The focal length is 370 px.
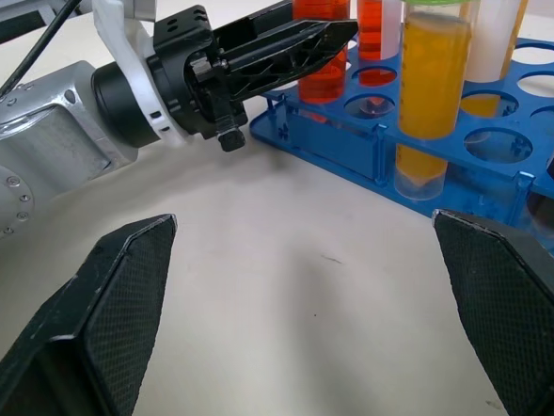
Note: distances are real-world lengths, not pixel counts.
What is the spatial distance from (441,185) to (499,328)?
0.477 feet

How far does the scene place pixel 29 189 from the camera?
187mm

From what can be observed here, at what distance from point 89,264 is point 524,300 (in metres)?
0.08

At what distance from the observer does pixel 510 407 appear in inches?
2.73

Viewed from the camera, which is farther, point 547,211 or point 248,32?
point 248,32

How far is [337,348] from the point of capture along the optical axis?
0.519ft

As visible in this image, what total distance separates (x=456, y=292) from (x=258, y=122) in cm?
22.2

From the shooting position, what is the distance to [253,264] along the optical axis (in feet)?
0.65

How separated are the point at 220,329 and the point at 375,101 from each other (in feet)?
0.51

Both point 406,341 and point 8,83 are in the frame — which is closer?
point 406,341

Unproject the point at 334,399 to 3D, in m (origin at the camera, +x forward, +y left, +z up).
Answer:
(0.143, -0.022, -0.074)

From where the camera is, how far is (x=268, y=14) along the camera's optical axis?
0.20 meters

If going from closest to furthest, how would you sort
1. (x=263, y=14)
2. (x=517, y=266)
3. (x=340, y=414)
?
(x=517, y=266) → (x=340, y=414) → (x=263, y=14)

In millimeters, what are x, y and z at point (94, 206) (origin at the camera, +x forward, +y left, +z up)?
(250, 125, 1)

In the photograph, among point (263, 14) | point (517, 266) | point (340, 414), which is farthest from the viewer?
point (263, 14)

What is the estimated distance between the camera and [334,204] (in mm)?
220

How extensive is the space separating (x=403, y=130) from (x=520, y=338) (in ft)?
0.46

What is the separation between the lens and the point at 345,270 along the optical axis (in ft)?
0.61

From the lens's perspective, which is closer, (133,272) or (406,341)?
(133,272)

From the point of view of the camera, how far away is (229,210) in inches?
9.05

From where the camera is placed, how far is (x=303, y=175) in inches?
9.55

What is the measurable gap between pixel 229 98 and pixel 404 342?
140 millimetres

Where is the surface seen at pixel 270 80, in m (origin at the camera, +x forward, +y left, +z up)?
(0.185, 0.003, 0.064)
